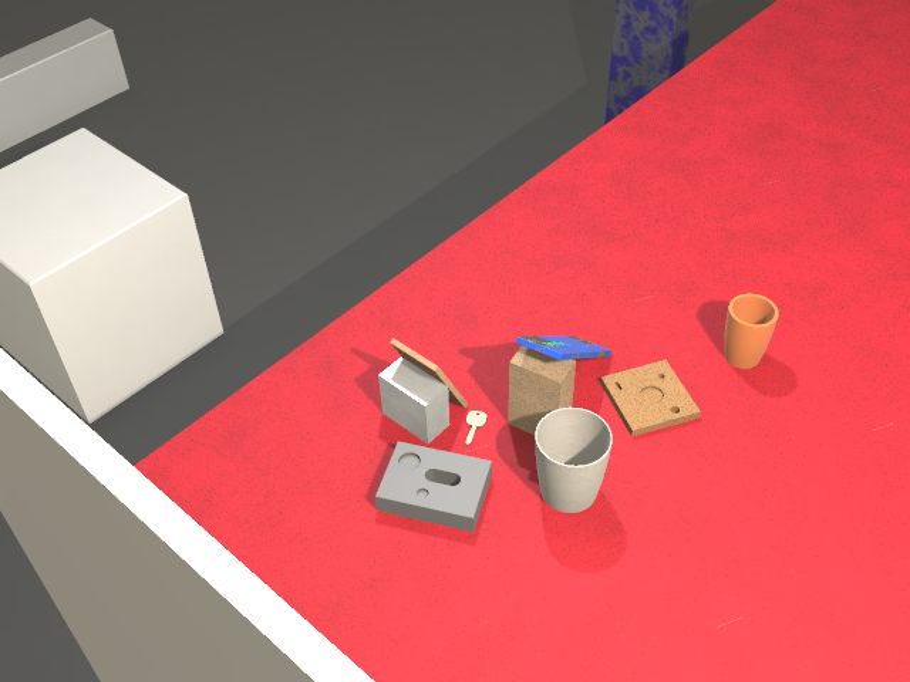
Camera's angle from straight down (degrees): 45
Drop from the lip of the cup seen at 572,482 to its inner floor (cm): 9
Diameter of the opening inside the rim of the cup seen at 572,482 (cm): 7
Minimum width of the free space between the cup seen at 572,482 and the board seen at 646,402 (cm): 7
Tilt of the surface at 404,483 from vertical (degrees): 90
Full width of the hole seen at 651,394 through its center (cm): 3
